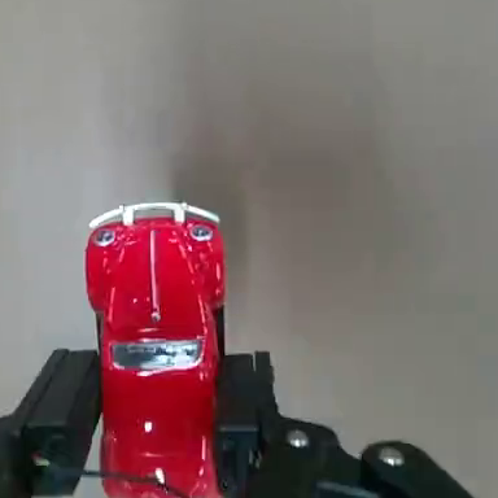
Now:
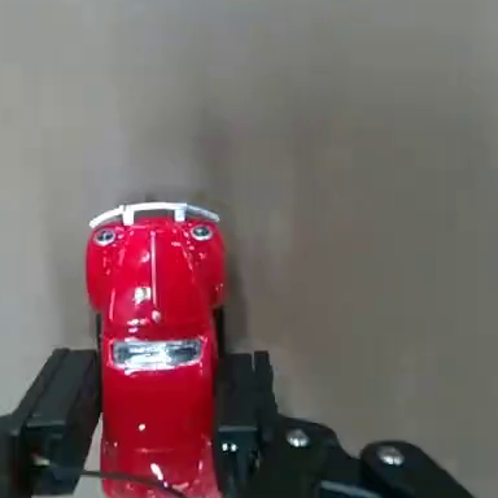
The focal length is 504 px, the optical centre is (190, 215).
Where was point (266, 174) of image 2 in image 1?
[191, 14]
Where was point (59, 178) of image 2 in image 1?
[64, 9]
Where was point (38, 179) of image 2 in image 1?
[50, 9]
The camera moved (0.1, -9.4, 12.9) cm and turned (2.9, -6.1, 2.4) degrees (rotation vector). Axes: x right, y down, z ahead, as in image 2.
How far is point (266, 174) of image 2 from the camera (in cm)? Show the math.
Match in image 1: (191, 14)
Lens distortion: small
With the camera's turn undone = (191, 14) rotated by (-2.9, 6.1, -2.4) degrees = (237, 41)
Disparity in y = 41 - 174 = -133 px
Pixels from centre = 41 - 215 = -174 px
Depth = (focal length * move down - pixels from centre * move ahead) / disparity = (504 * (-9.4) - (-174) * 12.9) / (-133) = (-4737.6 - (-2244.6)) / (-133) = -2493 / (-133) = 18.7 cm
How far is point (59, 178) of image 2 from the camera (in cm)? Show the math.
Match in image 1: (64, 9)
Lens distortion: small
With the camera's turn undone = (64, 9) rotated by (-2.9, 6.1, -2.4) degrees = (114, 46)
Disparity in y = 46 - 178 = -132 px
Pixels from centre = 46 - 215 = -169 px
Depth = (focal length * move down - pixels from centre * move ahead) / disparity = (504 * (-9.4) - (-169) * 12.9) / (-132) = (-4737.6 - (-2180.1)) / (-132) = -2557.5 / (-132) = 19.4 cm
